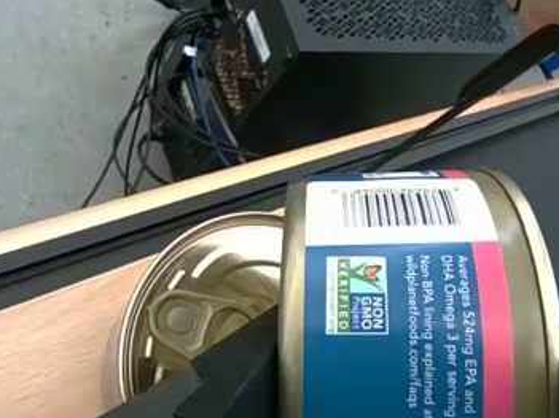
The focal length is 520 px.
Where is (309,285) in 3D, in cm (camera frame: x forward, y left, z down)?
(8.3, -0.5, 1.2)

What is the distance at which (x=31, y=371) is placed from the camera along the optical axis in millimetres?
158

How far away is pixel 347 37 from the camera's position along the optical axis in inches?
30.73

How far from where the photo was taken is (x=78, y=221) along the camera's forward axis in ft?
0.690

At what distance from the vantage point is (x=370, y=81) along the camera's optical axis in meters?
0.865

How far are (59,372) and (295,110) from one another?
75.3 centimetres

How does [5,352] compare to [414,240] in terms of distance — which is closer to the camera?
[414,240]

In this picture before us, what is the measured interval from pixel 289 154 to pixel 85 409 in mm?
162

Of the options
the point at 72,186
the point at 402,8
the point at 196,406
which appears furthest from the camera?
the point at 72,186

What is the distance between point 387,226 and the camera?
89mm

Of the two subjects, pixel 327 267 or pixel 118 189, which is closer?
pixel 327 267

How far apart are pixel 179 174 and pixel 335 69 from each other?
46.0 cm

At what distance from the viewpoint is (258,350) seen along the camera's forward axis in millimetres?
78

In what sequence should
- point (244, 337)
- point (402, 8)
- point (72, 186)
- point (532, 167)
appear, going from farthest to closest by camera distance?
point (72, 186) → point (402, 8) → point (532, 167) → point (244, 337)

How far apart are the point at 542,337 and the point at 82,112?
119.5 cm

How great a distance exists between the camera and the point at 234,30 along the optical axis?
0.866 metres

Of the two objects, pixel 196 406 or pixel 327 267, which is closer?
pixel 196 406

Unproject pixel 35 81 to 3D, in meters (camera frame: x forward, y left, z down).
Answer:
(1.145, 0.489, -0.257)

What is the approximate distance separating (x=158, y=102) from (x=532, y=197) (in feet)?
2.603

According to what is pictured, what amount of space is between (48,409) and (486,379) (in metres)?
0.132

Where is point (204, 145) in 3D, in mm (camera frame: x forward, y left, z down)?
(1002, 135, -118)

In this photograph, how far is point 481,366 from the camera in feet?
0.242

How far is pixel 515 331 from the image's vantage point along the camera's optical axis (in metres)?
0.075
